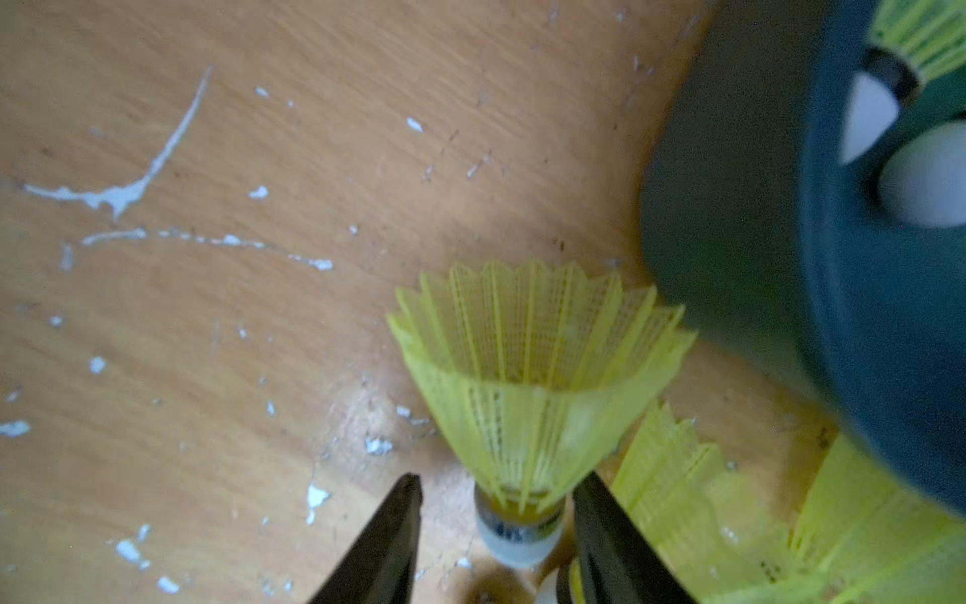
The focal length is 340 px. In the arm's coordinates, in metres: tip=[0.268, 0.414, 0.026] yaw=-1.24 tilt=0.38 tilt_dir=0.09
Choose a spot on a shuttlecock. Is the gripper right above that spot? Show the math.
Shuttlecock: pixel (880, 97)
Where the gripper would land: (487, 493)
Offset right in the image: about 0.108 m
Offset up in the image: about 0.104 m
Image right, in the arm's axes = (cos(yaw), sin(yaw)) = (cos(-1.24), sin(-1.24)) = (0.325, -0.946)
Image up, in the arm's axes = (-sin(yaw), cos(yaw)) = (0.946, 0.325)
Move = offset right * image right + offset up * image up = 0.108 * (0.325, -0.946) + 0.104 * (0.946, 0.325) = (0.133, -0.068) m
Goal = tip + move = (0.268, 0.414) + (0.133, -0.068) = (0.401, 0.346) m
Distance to move = sqrt(0.133^2 + (-0.068)^2) = 0.149 m
Lined up (within 0.02 m)? 0.149 >= 0.02, so no
